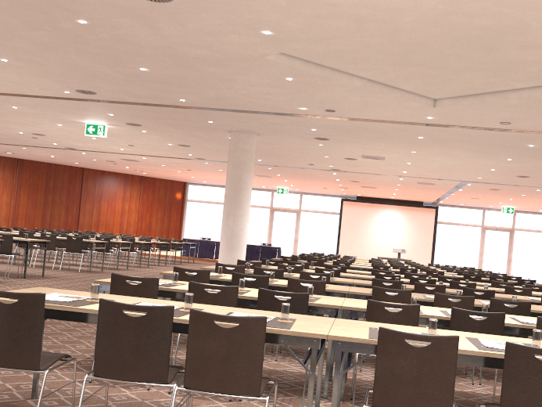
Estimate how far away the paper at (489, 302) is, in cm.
822.9
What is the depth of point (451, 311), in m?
6.333
